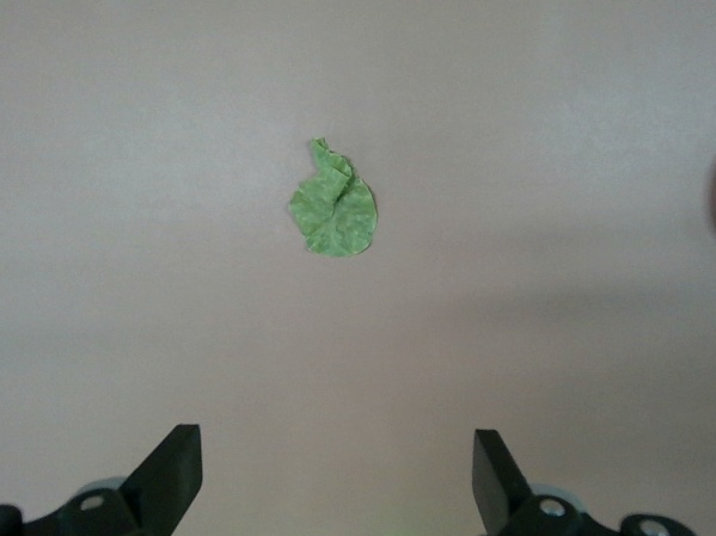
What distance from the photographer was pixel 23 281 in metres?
0.633

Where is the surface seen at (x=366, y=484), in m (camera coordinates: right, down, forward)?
(0.012, 0.313, 0.660)

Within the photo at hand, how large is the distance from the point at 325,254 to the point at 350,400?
20.6 centimetres

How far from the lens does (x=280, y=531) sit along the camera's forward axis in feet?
2.232

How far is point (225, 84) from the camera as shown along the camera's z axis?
0.576 meters

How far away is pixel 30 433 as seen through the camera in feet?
2.204

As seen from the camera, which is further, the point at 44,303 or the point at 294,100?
the point at 44,303

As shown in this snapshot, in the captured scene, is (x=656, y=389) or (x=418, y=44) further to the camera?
(x=656, y=389)

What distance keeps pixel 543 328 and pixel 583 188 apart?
0.189m

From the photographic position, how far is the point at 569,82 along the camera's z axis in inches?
21.88

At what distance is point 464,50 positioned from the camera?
55.6 centimetres

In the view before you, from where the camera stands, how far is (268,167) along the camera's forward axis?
1.942 feet

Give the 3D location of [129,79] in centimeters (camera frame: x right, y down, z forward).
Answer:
(-28.4, -23.4, 58.2)

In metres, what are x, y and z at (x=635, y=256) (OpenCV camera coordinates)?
(0.357, -0.015, 0.586)

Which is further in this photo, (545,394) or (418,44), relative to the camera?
(545,394)

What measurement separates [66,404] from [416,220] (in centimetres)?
55.9

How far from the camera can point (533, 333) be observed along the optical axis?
2.003 ft

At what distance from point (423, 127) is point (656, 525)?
1.746ft

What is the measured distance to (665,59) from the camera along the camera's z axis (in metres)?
0.546

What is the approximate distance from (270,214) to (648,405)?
0.573 m

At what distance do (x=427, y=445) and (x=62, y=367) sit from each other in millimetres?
525
